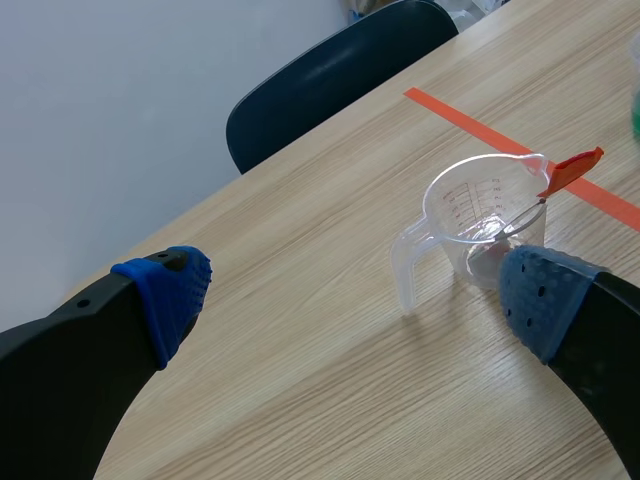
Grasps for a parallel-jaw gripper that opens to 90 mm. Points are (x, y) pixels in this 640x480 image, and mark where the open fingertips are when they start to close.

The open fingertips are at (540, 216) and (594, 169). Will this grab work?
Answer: Yes

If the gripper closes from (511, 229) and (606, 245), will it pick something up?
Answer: No

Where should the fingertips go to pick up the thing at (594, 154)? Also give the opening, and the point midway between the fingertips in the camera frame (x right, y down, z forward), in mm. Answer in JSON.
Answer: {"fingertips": [[534, 220], [607, 167]], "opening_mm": 47, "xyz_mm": [124, -27, 195]}

